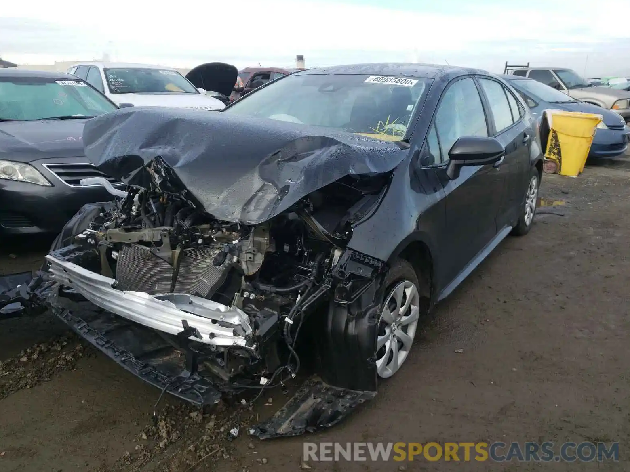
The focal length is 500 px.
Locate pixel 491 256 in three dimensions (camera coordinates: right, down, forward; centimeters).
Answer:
(179, 21, 503)

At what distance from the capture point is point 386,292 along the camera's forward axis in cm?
272

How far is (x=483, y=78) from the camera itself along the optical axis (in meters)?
4.28

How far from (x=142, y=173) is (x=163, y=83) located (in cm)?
693

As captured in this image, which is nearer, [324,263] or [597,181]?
[324,263]

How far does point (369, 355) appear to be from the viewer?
254 cm

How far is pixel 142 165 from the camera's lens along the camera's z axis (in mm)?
2693

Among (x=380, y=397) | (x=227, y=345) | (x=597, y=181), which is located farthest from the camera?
(x=597, y=181)

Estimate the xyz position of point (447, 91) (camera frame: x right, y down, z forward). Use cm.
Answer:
(92, -101, 345)

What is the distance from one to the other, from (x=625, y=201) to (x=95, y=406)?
779 cm

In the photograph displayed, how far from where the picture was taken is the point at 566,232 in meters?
5.90

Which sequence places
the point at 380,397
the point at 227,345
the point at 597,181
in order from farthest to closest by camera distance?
the point at 597,181 > the point at 380,397 > the point at 227,345

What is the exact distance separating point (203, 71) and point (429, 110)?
26.8 ft

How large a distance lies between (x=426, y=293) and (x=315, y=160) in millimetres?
1316

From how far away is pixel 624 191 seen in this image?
8.19 m

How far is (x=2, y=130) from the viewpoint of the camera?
4.74m

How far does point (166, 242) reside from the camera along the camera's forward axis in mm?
2591

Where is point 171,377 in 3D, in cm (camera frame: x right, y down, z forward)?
(-68, 67, 234)

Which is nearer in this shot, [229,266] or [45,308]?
[229,266]

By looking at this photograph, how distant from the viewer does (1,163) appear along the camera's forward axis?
426cm

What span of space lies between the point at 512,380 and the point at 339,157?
1.78 meters

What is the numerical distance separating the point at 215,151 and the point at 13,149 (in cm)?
285

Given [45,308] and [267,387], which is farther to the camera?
[45,308]
